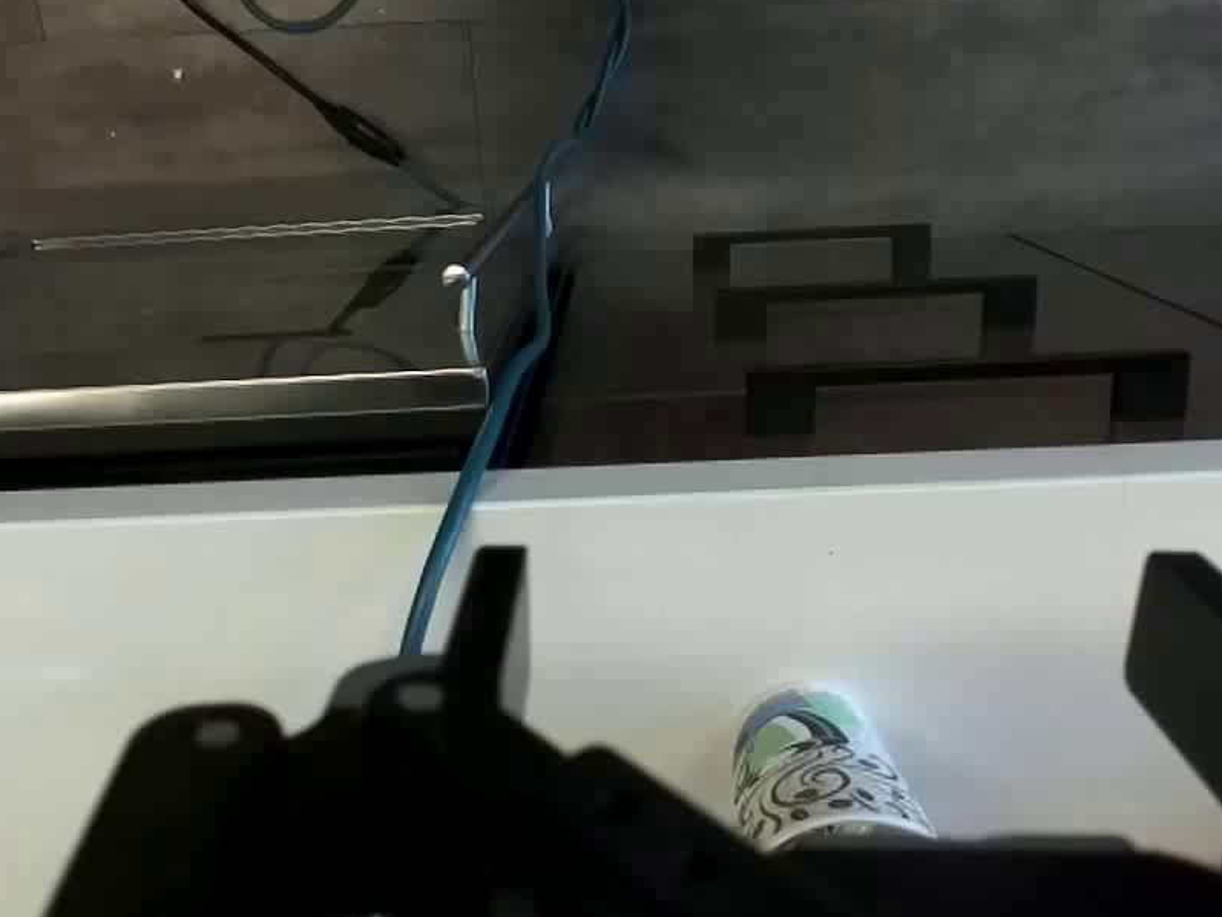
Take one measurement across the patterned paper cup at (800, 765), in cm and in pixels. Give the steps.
True size ≈ 6.1 cm
Edge pixels: (732, 771), (891, 758)
Apparent size = √((891 - 732)² + (771 - 758)²) = 160 px
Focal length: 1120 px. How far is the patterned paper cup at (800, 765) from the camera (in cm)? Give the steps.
Depth = focal length × true size / apparent size = 1120 × 6.1 / 160 = 42.7 cm
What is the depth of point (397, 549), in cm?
46.8
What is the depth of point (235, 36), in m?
1.253
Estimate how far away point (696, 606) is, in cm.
47.3
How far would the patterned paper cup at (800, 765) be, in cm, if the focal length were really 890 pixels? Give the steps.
Depth = focal length × true size / apparent size = 890 × 6.1 / 160 = 33.9 cm
